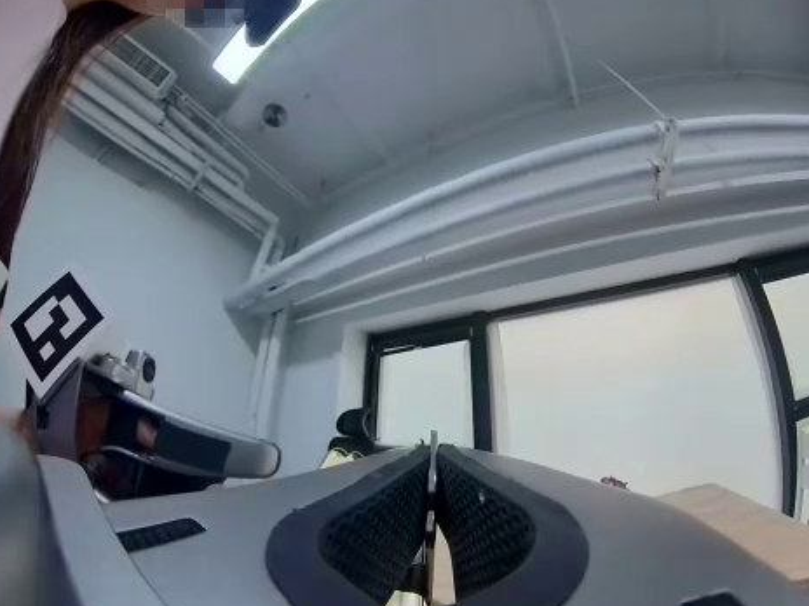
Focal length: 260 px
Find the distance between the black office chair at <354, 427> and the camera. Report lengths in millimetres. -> 1371 mm
